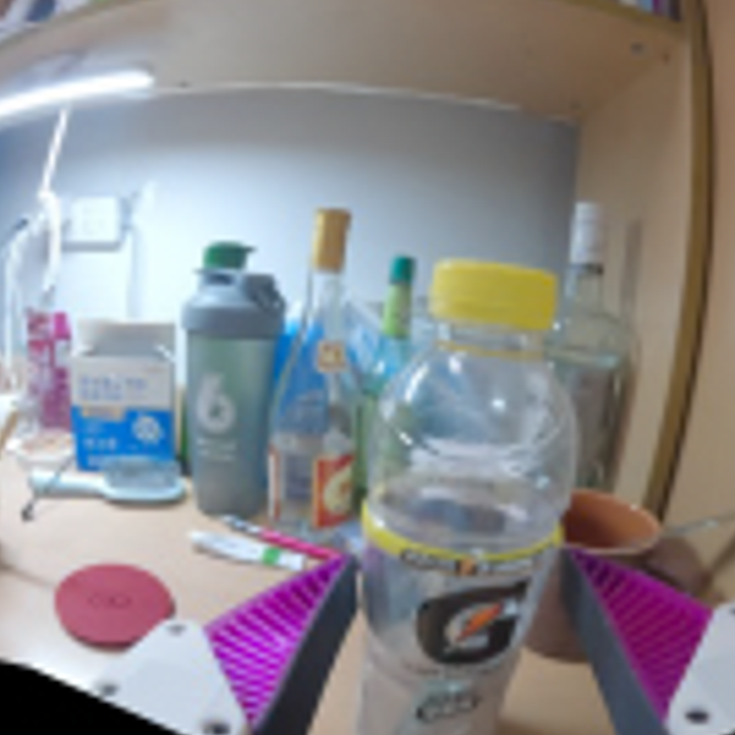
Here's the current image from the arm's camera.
Operator: What distance is the spot at x=249, y=622 from the camera at?
(1) 0.103 metres
(2) 0.488 metres
(3) 0.047 metres
(4) 0.224 metres
Robot: (1) 0.103 metres
Operator: If you measured from the camera, would the spot at x=523, y=408 or the spot at x=463, y=238 be closer?
(1) the spot at x=463, y=238
(2) the spot at x=523, y=408
Robot: (2) the spot at x=523, y=408
Operator: Judging from the image, how far is the spot at x=200, y=573 from the spot at x=463, y=238?
(1) 0.806 metres
(2) 0.405 metres
(3) 0.571 metres
Robot: (3) 0.571 metres
Operator: Which is nearer to the camera, would you say: the spot at x=249, y=216 or the spot at x=249, y=567?
(1) the spot at x=249, y=216
(2) the spot at x=249, y=567
Robot: (2) the spot at x=249, y=567
Operator: Let me know the depth of the spot at x=200, y=573.
(1) 0.200 metres
(2) 0.338 metres
(3) 0.571 metres
Robot: (2) 0.338 metres
Operator: From where this photo was taken, how far away is the spot at x=556, y=63?
(1) 0.195 metres
(2) 0.365 metres
Robot: (2) 0.365 metres
